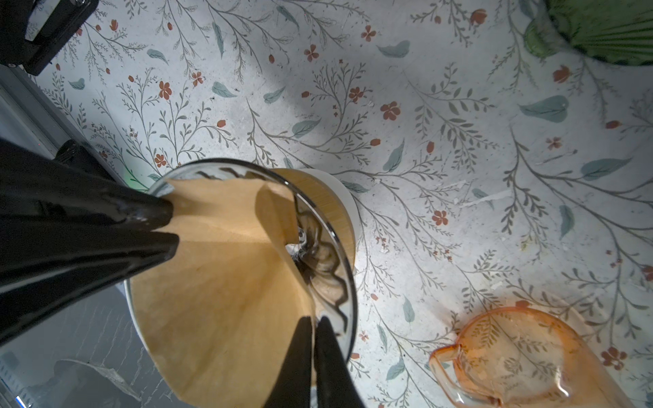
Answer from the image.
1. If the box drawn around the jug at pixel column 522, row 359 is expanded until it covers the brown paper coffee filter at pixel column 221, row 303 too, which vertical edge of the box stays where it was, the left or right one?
right
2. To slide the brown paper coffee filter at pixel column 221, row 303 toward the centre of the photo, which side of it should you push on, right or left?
left
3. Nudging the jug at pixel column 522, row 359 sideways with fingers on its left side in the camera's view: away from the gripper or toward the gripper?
away from the gripper
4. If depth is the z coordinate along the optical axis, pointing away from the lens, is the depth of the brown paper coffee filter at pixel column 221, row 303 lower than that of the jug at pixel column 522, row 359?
yes
